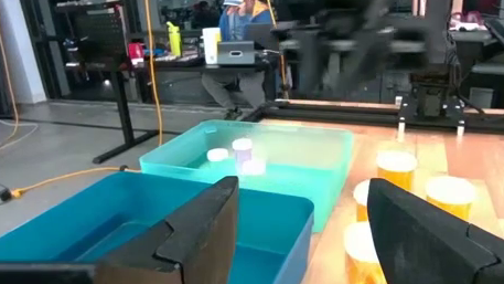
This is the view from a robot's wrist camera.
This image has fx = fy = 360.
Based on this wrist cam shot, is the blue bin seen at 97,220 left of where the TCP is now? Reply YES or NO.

YES

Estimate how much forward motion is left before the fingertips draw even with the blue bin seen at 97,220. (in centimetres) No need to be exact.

The blue bin seen at 97,220 is 26 centimetres ahead.

